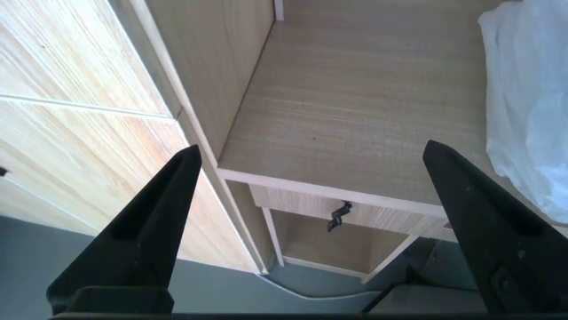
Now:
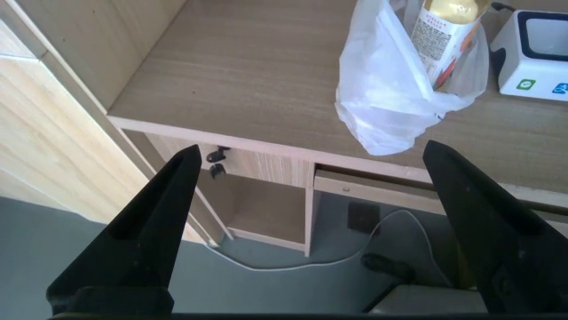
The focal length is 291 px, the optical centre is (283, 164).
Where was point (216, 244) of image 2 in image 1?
[266, 272]
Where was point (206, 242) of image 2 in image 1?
[259, 271]
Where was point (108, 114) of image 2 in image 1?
[219, 166]
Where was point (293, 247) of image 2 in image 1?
[350, 274]
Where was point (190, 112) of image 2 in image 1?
[317, 164]
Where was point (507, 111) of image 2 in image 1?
out of view
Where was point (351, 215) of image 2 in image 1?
hidden
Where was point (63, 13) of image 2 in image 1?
[198, 61]
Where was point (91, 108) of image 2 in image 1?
[205, 162]
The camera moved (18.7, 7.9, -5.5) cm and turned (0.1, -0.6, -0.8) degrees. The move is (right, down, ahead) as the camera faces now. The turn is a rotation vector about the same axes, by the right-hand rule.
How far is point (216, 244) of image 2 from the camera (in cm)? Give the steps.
Match in image 1: (266, 272)
Lens distortion: small
Corrected for the turn = (266, 272) rotated by (-0.1, 0.6, 0.8) degrees = (268, 272)
Shift in x = 268 − 216 = 52 px
Pixels from centre = 268 − 283 = -15 px
Depth = (focal length × move right − pixels from centre × move ahead) ÷ shift = (291 × 18.7 − (-15) × (-5.5)) ÷ 52 = (5441.7 − 82.5) ÷ 52 = 5359.2 ÷ 52 = 103.1 cm
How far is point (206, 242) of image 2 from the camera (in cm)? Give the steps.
Match in image 1: (259, 271)
Lens distortion: small
Corrected for the turn = (259, 271) rotated by (-0.1, 0.6, 0.8) degrees = (261, 271)
Shift in x = 261 − 206 = 55 px
Pixels from centre = 261 − 283 = -22 px
Depth = (focal length × move right − pixels from centre × move ahead) ÷ shift = (291 × 18.7 − (-22) × (-5.5)) ÷ 55 = (5441.7 − 121) ÷ 55 = 5320.7 ÷ 55 = 96.7 cm
